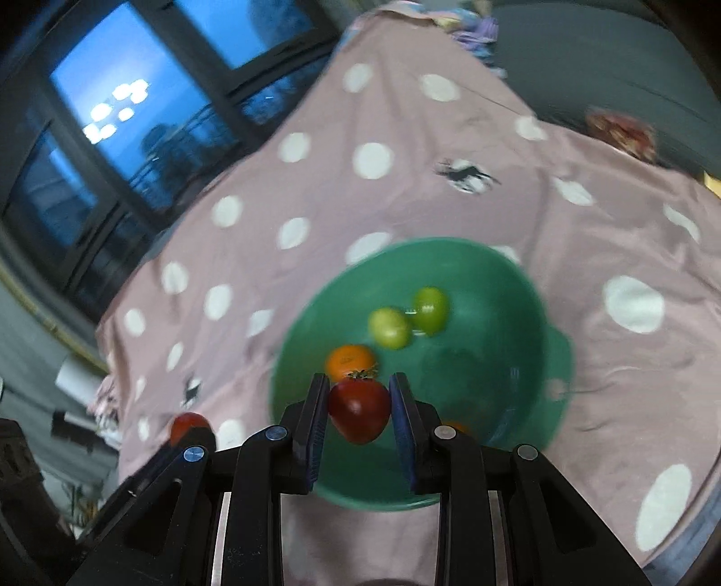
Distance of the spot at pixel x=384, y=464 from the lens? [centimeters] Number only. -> 19.7
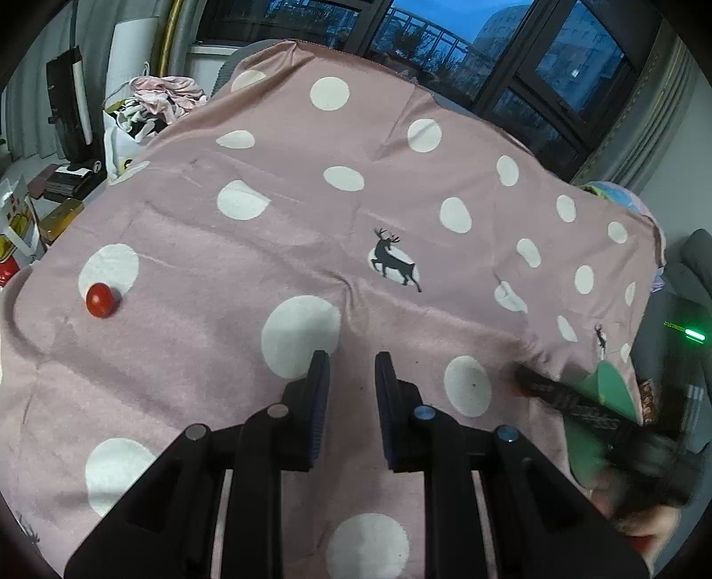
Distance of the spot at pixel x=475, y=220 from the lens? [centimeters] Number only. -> 45.0
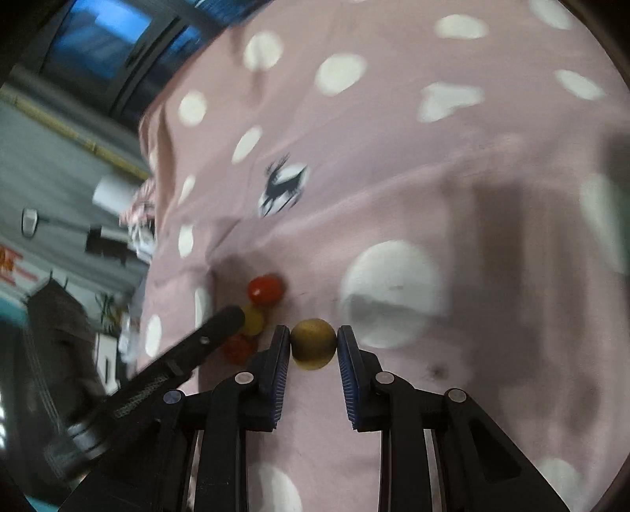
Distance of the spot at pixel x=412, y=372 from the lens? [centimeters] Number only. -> 12.5
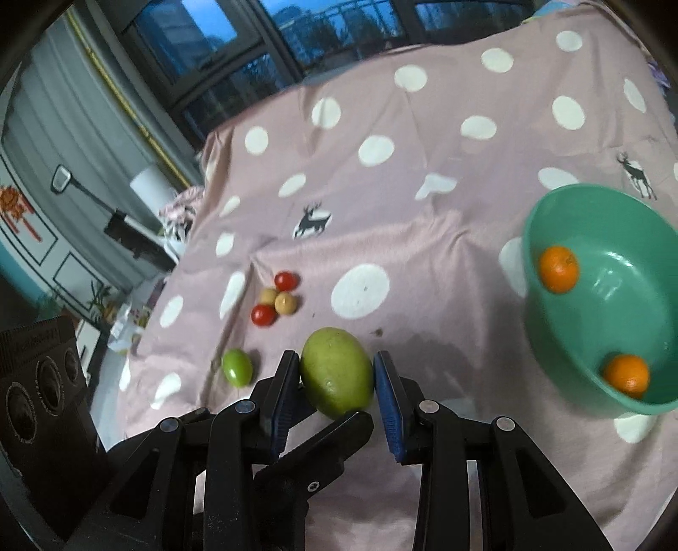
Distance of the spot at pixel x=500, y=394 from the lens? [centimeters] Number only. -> 15.6
